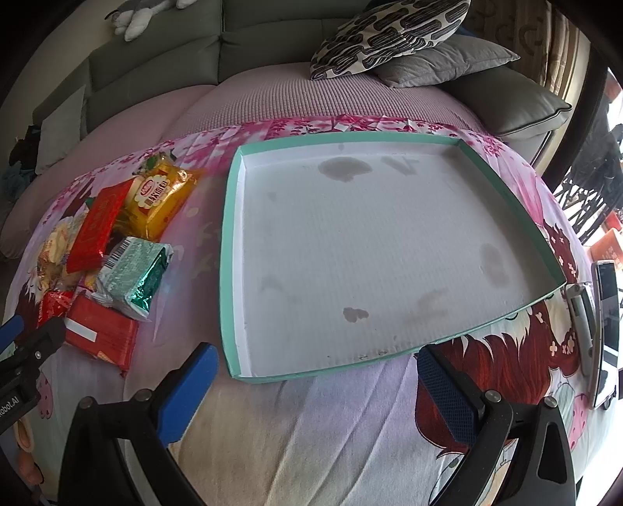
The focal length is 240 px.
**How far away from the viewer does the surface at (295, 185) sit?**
The camera sees the surface at (295, 185) at a depth of 0.22 m.

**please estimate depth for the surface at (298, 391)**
Looking through the camera, the surface at (298, 391) is about 0.14 m away.

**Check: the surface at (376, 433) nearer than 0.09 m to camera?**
no

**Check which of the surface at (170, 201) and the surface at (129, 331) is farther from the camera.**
Out of the surface at (170, 201) and the surface at (129, 331), the one further from the camera is the surface at (170, 201).

